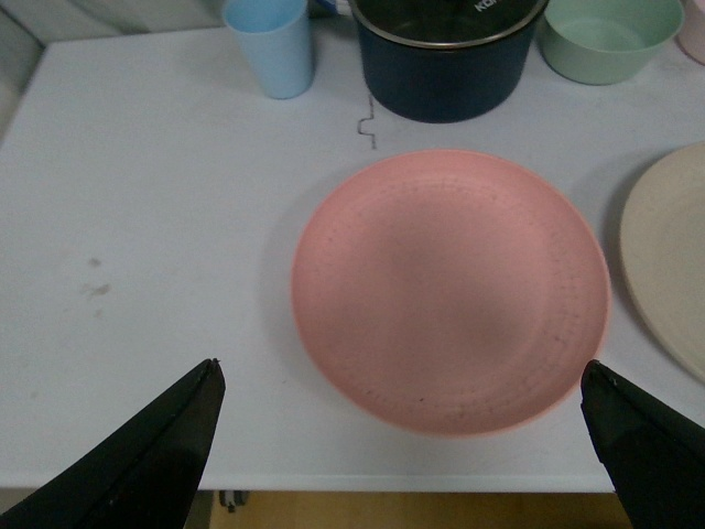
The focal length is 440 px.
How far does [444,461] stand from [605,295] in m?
0.158

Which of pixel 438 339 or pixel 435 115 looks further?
pixel 435 115

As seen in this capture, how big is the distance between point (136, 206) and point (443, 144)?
297 millimetres

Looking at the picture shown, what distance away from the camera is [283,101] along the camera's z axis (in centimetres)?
45.4

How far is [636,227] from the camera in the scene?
1.070ft

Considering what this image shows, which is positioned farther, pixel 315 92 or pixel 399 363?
pixel 315 92

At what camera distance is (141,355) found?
1.144 feet

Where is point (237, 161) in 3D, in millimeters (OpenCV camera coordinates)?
(-112, -106, 427)

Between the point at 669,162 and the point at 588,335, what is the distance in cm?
15.9

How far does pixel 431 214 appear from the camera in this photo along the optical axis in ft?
1.219

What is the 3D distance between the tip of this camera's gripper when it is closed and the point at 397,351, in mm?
228

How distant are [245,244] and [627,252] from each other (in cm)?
30.0

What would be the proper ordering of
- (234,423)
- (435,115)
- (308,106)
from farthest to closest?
(308,106), (435,115), (234,423)

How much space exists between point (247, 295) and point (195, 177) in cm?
14.1

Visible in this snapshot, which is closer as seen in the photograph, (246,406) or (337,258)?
(246,406)

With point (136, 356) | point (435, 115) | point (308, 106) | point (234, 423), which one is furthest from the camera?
point (308, 106)

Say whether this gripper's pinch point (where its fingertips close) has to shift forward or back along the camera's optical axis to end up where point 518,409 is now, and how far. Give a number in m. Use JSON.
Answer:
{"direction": "forward", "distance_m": 0.186}

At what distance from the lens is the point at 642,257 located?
0.320 metres

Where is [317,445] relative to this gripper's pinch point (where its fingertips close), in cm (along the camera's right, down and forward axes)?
(-3.3, 10.1, 20.5)

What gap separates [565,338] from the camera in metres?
0.309

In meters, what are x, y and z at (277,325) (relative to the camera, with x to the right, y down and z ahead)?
(-0.060, 0.044, 0.349)

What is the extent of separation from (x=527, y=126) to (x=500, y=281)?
16.8 centimetres

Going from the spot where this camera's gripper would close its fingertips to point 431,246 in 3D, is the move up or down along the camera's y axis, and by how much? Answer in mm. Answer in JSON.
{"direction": "up", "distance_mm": 41}

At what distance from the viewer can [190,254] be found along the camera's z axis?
0.386 m

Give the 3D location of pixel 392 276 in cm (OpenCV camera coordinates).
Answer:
(3.2, 0.4, 35.1)

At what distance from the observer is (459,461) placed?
29.5 centimetres

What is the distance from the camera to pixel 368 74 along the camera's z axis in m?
0.424
